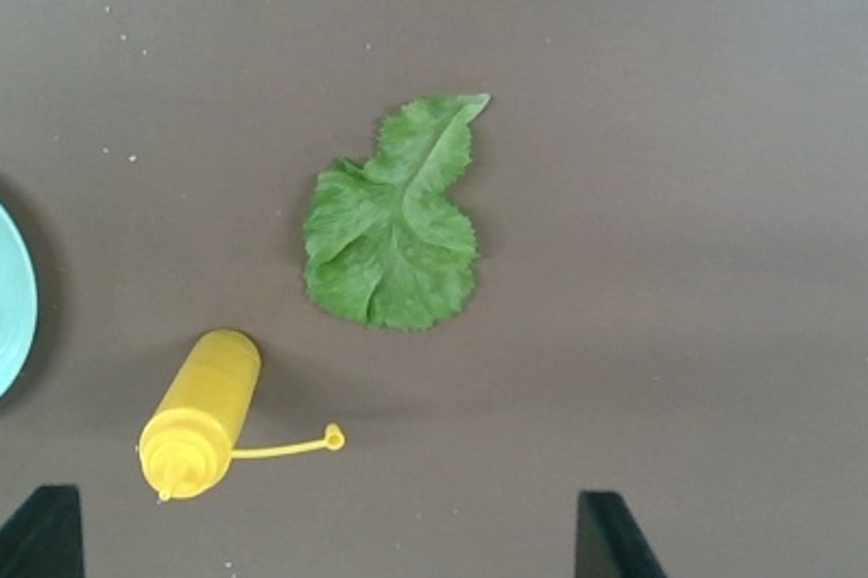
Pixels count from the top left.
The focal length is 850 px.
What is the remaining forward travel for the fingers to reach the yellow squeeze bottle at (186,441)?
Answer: 25.3 centimeters
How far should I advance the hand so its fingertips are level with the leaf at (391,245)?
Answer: 38.7 centimeters
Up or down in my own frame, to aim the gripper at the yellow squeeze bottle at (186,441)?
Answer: Down
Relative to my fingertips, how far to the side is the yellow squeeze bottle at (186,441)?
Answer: Left 9.1 centimeters
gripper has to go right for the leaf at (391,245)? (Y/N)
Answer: Y
